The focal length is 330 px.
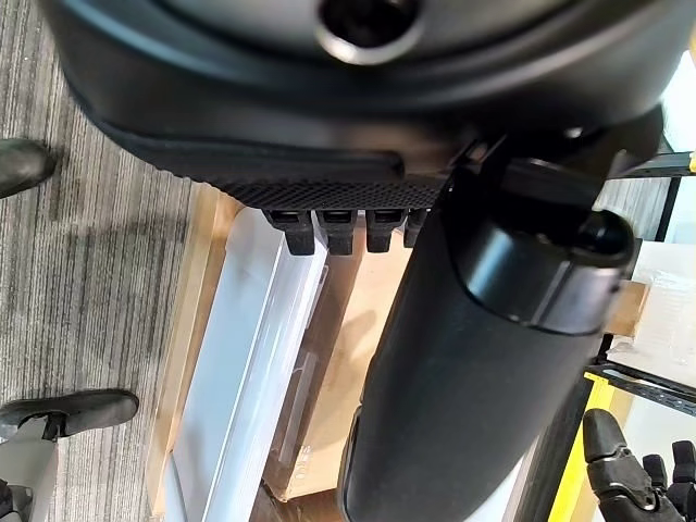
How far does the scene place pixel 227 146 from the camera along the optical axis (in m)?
0.054

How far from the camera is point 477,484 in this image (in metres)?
0.062

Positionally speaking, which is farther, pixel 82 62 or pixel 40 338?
pixel 40 338

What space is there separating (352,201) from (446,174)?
0.035 m

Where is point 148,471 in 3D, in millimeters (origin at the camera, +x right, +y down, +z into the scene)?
(-410, 366, 620)

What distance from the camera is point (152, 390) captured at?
603 millimetres

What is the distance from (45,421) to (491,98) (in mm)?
725

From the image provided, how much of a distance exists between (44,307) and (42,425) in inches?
7.04

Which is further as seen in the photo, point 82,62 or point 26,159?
point 26,159

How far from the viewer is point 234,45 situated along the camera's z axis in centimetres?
4.1

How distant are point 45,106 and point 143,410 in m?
0.513

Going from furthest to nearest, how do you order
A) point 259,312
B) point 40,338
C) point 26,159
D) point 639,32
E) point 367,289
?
point 40,338 → point 26,159 → point 367,289 → point 259,312 → point 639,32

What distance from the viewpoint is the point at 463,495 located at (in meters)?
0.063

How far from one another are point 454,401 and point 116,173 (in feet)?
2.112

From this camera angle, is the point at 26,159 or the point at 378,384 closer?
the point at 378,384

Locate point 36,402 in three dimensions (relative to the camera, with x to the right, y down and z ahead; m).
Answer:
(-0.525, 0.199, 0.516)

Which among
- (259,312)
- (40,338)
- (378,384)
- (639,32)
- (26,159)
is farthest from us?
(40,338)

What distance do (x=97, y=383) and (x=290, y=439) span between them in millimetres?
455

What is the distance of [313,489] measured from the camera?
1.040 ft

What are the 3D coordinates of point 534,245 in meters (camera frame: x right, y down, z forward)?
(0.023, -0.004, 0.045)

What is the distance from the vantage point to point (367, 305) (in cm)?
31.4

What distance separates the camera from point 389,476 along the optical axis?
2.49 inches

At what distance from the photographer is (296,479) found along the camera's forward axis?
30.5 centimetres
